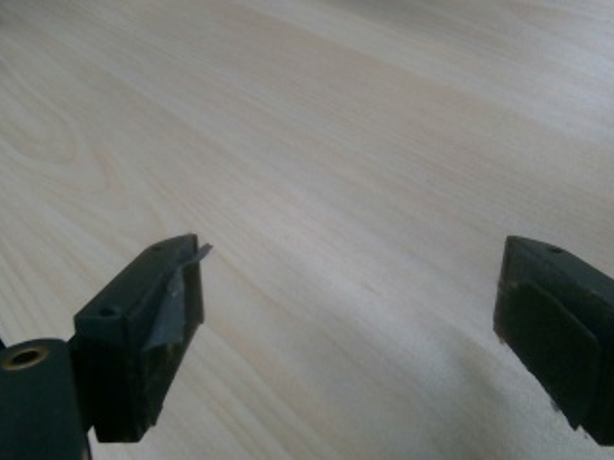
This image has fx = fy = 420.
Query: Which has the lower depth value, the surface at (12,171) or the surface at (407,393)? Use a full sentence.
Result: In the depth comparison of the surface at (12,171) and the surface at (407,393), the closer one is the surface at (407,393).
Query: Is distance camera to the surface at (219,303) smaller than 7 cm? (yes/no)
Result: No
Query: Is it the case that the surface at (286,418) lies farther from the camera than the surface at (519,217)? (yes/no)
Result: No
